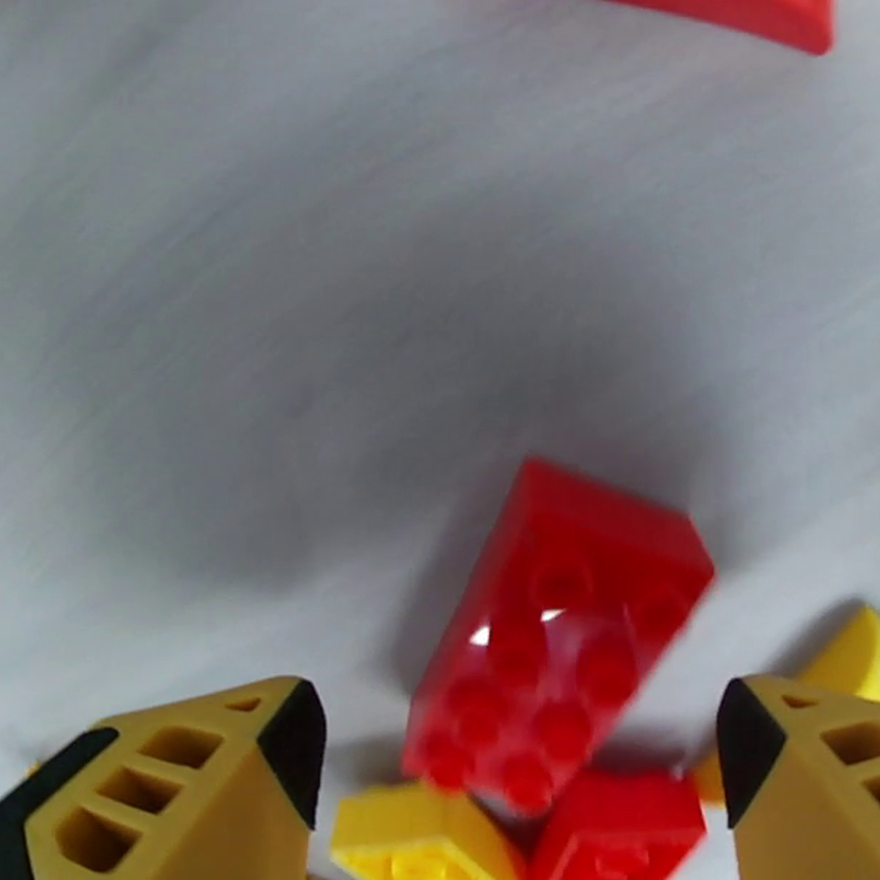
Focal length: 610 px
Q1. Turn the photo upside down with a half-turn. Is the red lego at (588, 579) then to the left or right of the curved yellow brick at (873, 662)?
A1. Right.

Q2. Suppose an object were set at the exact midpoint of the curved yellow brick at (873, 662) and the red lego at (588, 579). Would it show up left of the curved yellow brick at (873, 662) in the image?
A2. Yes.

